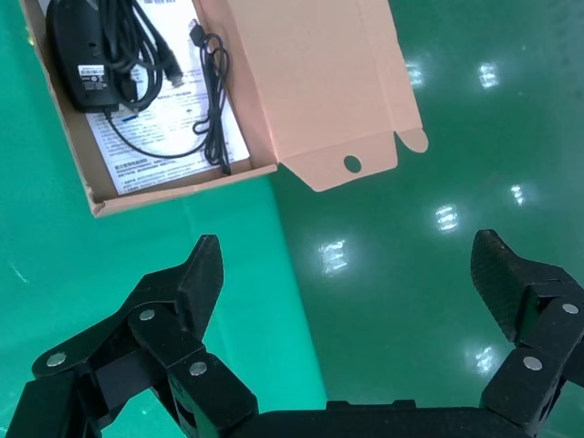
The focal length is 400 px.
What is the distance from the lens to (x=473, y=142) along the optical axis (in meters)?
0.728

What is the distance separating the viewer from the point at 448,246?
2.192 feet

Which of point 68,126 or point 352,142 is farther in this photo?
point 352,142

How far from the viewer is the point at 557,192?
821 millimetres

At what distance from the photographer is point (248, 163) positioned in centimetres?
47.0

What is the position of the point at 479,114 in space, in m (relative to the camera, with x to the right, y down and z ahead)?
(0.361, -0.201, 0.741)

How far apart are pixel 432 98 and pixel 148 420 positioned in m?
0.625

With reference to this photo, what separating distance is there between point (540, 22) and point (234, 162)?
80.8 centimetres

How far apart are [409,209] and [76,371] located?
1.920 feet

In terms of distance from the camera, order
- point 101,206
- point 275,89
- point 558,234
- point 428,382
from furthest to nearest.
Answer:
point 558,234 > point 428,382 > point 275,89 > point 101,206

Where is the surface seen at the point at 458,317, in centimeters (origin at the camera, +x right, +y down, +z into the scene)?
(28.8, 16.9, 66.4)

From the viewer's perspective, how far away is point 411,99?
22.31 inches

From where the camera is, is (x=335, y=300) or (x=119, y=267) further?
(x=335, y=300)

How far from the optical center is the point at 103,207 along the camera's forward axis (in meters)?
0.350

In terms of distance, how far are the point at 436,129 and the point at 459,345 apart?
0.374m

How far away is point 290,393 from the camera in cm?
47.0

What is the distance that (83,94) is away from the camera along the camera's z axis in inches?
14.62
